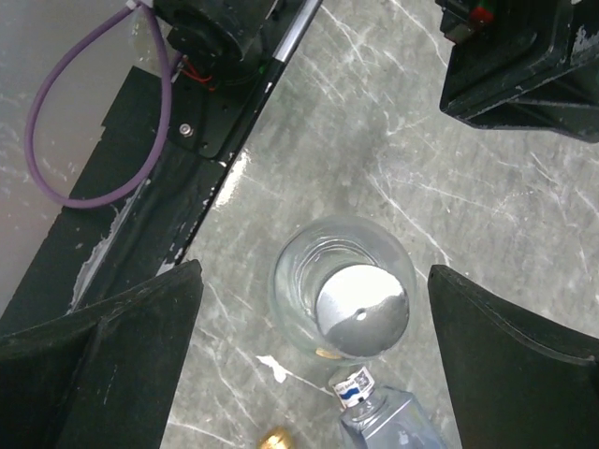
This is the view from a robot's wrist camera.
Suppose we store range-from-camera for the round silver cap at (363, 301) and the bottle at (386, 423). Which gets the minimum of the two ranges, the round silver cap at (363, 301) or the bottle at (386, 423)?
a) the bottle b) the round silver cap

b)

In a coordinate system for this image where y increases upward, would the bottle at (386, 423) get a lower y value than the round silver cap at (363, 301)?
a) no b) yes

b)

Making a collage where they overlap and the real depth order is kept, which of the round silver cap at (363, 301) or the bottle at (386, 423) goes in front?
a) the bottle b) the round silver cap

b)

